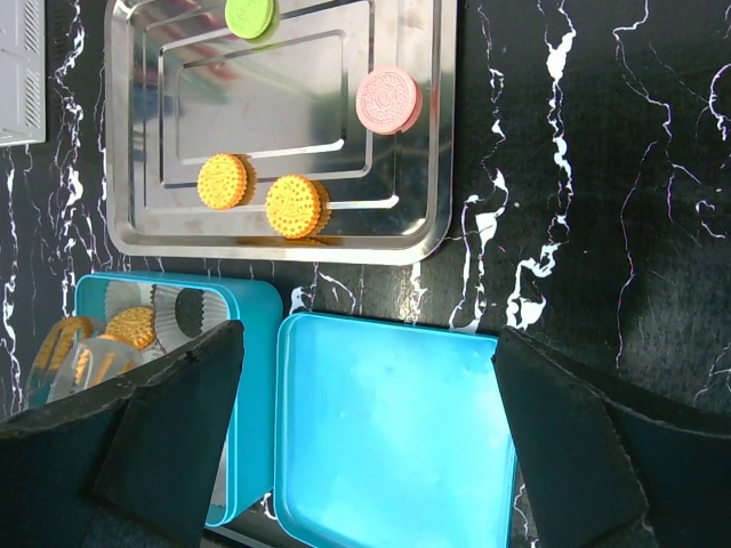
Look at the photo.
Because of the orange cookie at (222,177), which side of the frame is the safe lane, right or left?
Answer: right
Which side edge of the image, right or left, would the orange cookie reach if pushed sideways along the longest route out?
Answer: right
